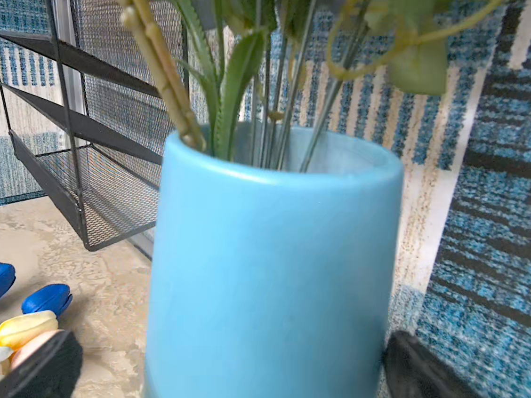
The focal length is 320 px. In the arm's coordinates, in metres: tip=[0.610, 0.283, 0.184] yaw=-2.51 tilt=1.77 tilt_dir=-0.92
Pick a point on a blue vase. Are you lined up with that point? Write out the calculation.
Blue vase: at (273, 256)
Spot straight below the gripper: (228, 352)
Gap right in the image ≈ 0.008 m
Gap up in the image ≈ -0.011 m (as if seen from straight overhead; perspective puts the point's pixel above the landing spot)
Image right, in the arm's axes = (cos(yaw), sin(yaw)) = (cos(-2.51), sin(-2.51)) = (-0.807, -0.590)
Image up, in the arm's axes = (-sin(yaw), cos(yaw)) = (0.590, -0.807)
Move = gap right * image right + gap up * image up = 0.008 * (-0.807, -0.590) + (-0.011) * (0.590, -0.807) = (-0.013, 0.004) m
New position = tip + move = (0.610, 0.283) + (-0.013, 0.004) = (0.597, 0.287) m
Length of the move = sqrt((-0.013)^2 + 0.004^2) = 0.014 m
Lined up (within 0.02 m)? 0.014 < 0.02, so yes
